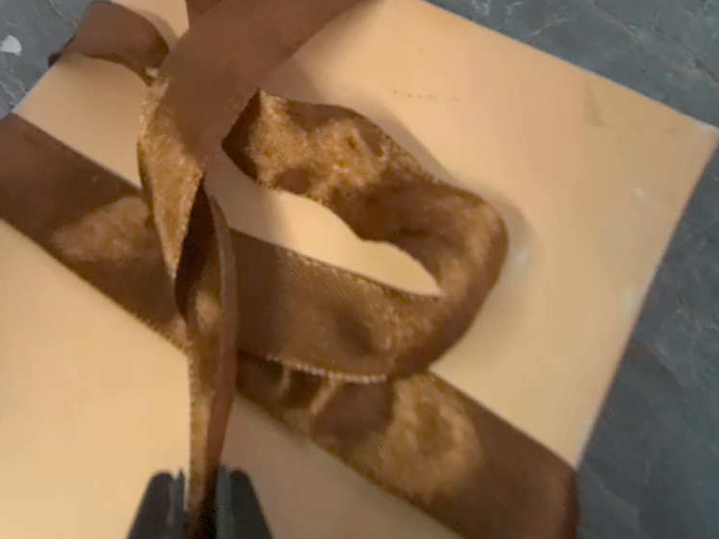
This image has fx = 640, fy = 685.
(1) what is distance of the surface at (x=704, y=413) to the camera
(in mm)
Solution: Roughly 191 mm from the viewpoint.
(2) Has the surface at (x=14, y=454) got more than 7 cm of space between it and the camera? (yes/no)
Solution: Yes
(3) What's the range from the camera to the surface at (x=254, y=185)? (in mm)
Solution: The surface at (x=254, y=185) sits about 123 mm away.
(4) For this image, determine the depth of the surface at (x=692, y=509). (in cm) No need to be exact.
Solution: Depth: 18 cm.
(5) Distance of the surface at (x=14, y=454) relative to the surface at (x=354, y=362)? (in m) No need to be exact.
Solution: It's about 0.06 m.
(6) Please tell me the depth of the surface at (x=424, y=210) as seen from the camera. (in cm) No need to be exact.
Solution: Close to 12 cm.
